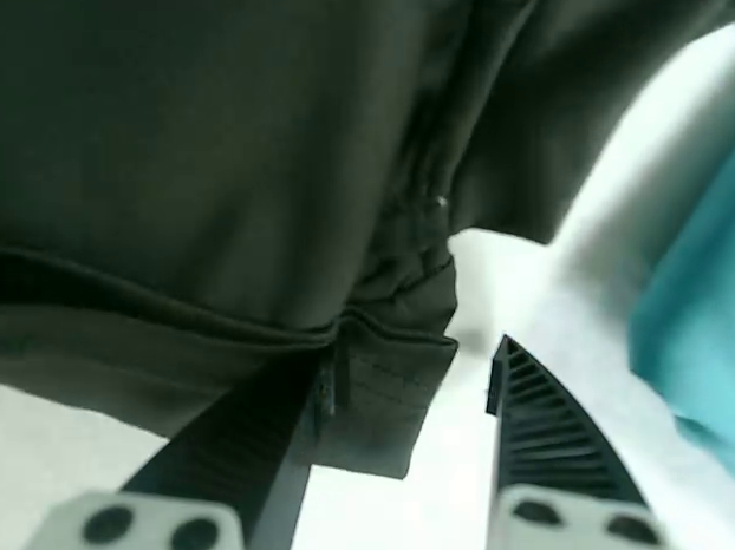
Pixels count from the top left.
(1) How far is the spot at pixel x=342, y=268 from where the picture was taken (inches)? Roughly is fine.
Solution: 5
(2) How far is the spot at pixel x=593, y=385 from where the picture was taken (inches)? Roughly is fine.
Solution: 5
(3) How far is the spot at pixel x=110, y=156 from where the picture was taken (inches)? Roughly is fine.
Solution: 4
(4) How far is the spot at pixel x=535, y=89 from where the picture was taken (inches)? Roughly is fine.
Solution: 4
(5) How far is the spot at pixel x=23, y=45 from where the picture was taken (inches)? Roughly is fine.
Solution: 4
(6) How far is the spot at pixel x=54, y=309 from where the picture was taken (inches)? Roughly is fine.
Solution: 5
